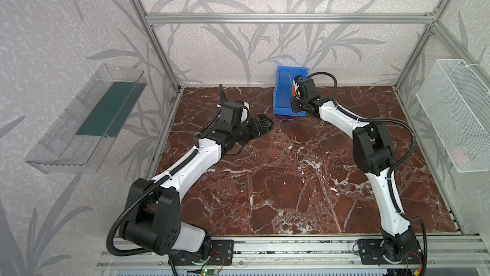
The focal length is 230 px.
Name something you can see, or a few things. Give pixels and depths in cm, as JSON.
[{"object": "horizontal aluminium frame bar", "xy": [150, 18], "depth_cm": 95.5}, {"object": "white wire mesh basket", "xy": [484, 140], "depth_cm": 62.3}]
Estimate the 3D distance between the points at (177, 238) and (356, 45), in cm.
101.5
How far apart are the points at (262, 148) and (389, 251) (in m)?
0.563
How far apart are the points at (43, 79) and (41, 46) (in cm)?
7.9
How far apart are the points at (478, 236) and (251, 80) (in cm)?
111.1
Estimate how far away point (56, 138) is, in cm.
60.2
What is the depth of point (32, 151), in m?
0.538
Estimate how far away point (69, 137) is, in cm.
63.7
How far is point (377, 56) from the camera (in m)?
1.156
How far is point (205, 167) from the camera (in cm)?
56.0
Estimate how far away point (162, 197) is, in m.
0.426
